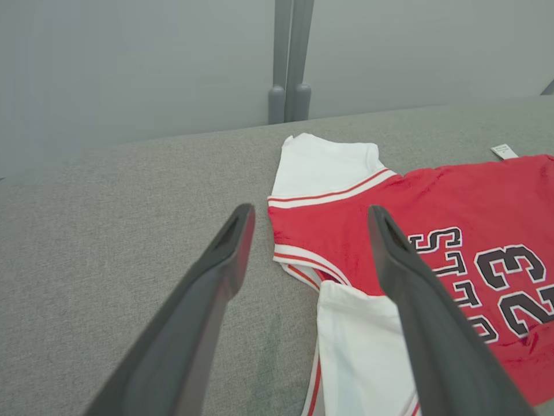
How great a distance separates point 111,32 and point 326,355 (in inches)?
23.74

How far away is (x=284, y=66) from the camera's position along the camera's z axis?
2.044ft

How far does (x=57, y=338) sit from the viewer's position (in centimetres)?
24.6

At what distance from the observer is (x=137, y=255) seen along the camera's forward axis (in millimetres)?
284

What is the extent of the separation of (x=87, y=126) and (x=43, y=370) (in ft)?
1.821

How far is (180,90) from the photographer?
61.6 cm

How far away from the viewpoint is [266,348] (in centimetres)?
24.1

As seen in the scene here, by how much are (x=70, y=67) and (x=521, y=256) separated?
30.04 inches

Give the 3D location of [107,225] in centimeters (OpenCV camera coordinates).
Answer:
(-17.5, 1.8, 30.3)

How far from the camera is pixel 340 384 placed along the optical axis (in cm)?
21.2

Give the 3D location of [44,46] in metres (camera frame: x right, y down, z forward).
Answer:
(-0.401, -0.278, 0.488)

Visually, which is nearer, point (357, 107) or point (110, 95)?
point (110, 95)

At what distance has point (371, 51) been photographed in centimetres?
63.1

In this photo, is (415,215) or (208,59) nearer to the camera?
(415,215)

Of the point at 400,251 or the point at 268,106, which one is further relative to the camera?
the point at 268,106

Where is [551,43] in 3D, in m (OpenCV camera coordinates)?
(0.805, -0.484, 0.711)

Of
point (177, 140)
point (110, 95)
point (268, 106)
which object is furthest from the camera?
point (268, 106)

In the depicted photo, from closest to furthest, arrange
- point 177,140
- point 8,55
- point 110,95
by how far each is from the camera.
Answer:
point 177,140 → point 8,55 → point 110,95

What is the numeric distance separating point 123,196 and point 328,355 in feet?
0.875

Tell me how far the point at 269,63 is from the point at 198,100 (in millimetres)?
181

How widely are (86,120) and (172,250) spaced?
508 mm

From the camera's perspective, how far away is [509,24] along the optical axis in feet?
2.091

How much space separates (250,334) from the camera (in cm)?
24.7
